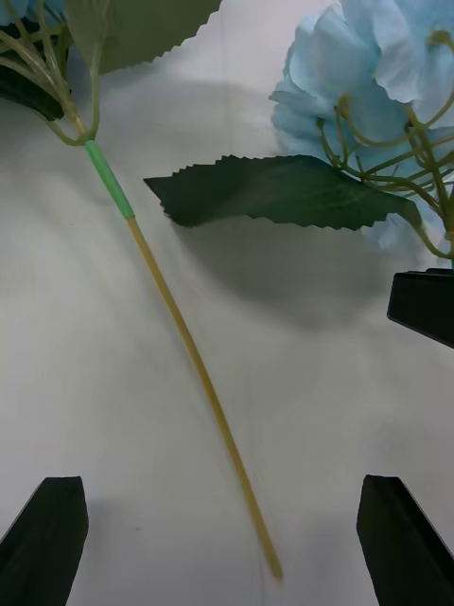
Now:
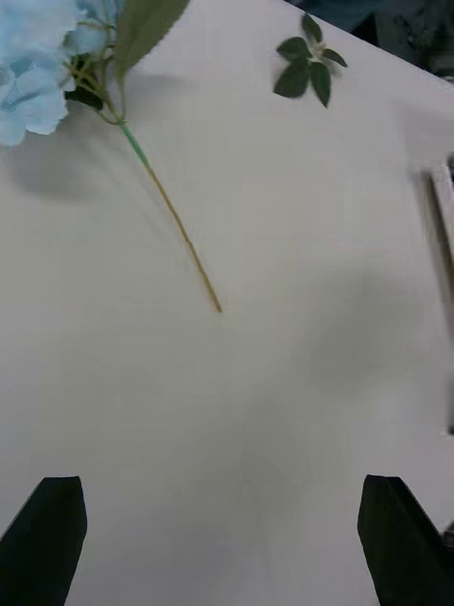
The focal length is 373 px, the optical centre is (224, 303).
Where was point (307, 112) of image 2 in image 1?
out of view
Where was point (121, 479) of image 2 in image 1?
out of view
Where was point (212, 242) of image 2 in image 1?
[278, 398]
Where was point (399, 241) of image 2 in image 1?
out of view
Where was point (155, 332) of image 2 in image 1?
out of view
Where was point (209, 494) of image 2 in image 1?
out of view
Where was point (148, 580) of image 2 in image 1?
out of view
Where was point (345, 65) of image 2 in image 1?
out of view
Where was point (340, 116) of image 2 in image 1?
out of view
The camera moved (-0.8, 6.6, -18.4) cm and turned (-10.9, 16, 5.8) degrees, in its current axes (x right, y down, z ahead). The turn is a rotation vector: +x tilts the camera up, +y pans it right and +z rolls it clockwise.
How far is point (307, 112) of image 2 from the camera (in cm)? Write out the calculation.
Match in image 1: out of view, so can't triangulate
Depth ≈ 46.4 cm
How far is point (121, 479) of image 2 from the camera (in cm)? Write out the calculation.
Match in image 1: out of view, so can't triangulate
Depth ≈ 26.9 cm
